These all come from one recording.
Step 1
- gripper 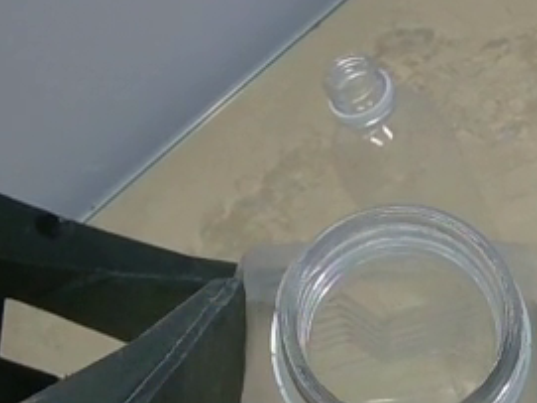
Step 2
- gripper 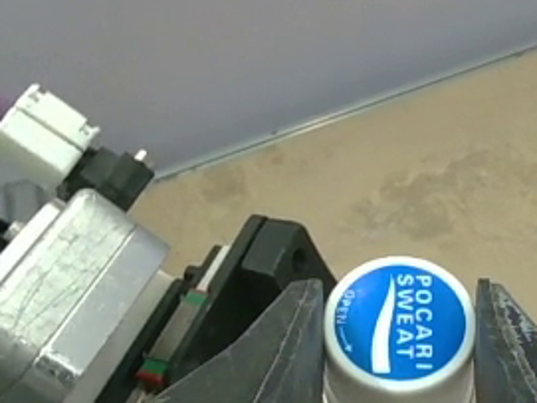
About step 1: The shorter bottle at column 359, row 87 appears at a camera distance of 35.8 centimetres.
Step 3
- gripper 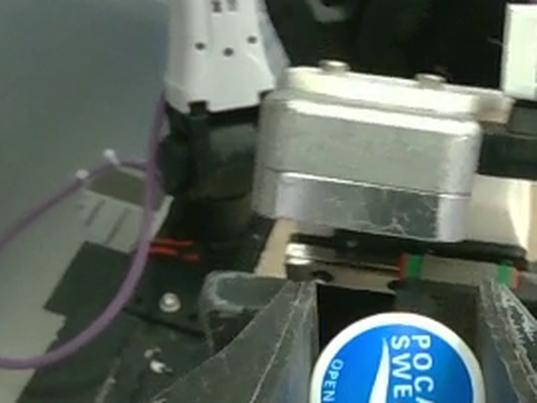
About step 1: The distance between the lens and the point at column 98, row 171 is 78.3 centimetres.
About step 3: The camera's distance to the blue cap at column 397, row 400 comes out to 10.9 centimetres.
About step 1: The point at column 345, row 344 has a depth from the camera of 12.1 centimetres.
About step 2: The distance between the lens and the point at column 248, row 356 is 10.2 centimetres.
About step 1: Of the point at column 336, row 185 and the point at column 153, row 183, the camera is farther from the point at column 153, row 183.
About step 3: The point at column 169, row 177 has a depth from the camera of 56.1 centimetres.
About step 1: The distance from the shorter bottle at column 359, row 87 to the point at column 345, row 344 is 24.9 centimetres.
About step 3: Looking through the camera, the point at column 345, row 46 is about 27.4 centimetres away.
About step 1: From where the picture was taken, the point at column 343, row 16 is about 73.0 centimetres away.
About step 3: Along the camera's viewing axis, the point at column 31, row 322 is 58.0 centimetres out.
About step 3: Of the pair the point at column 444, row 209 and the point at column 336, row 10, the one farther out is the point at column 336, row 10.
